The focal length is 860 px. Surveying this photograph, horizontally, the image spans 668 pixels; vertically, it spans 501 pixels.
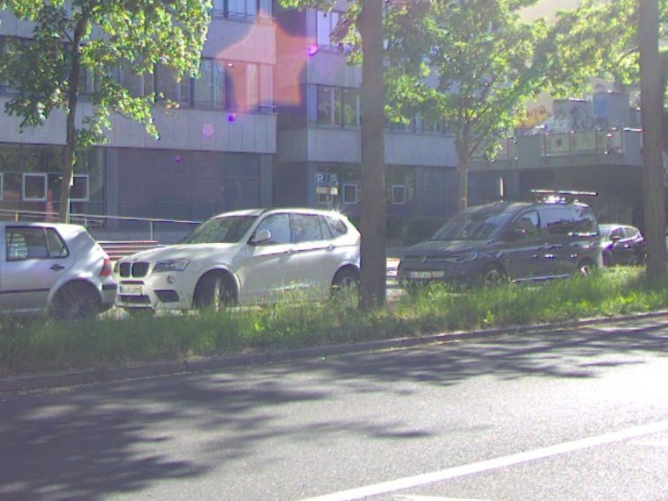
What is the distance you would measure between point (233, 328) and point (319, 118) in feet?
117

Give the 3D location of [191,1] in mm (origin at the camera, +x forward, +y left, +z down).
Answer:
(22008, 3661, -6233)

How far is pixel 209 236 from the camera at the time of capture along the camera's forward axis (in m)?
12.8

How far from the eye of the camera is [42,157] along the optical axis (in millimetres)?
31140

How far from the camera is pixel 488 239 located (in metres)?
16.5

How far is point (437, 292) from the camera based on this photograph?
13464 mm

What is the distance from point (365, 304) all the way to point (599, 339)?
266cm

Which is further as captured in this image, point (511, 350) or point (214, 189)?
point (214, 189)

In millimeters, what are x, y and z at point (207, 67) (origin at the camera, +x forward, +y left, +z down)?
(35797, 5257, -7402)

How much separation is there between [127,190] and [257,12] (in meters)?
9.94

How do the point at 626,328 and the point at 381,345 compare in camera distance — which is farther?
the point at 626,328

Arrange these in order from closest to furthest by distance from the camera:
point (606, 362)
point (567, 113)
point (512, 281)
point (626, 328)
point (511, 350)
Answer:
point (606, 362) < point (511, 350) < point (626, 328) < point (512, 281) < point (567, 113)

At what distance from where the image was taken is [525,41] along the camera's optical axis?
28.9 metres

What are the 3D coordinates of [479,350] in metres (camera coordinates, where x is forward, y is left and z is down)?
(10.06, -1.51, 1.03)

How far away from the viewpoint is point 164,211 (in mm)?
34496

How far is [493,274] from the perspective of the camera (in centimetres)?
1527

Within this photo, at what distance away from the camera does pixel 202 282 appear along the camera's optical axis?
12.1 m

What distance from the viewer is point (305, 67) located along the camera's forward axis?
143ft

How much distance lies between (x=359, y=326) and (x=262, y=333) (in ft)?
4.49

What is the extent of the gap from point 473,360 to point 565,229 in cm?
937

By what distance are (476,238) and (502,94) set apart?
53.3 ft

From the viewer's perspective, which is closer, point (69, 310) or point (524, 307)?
point (69, 310)

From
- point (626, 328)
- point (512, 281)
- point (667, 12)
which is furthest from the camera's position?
point (667, 12)
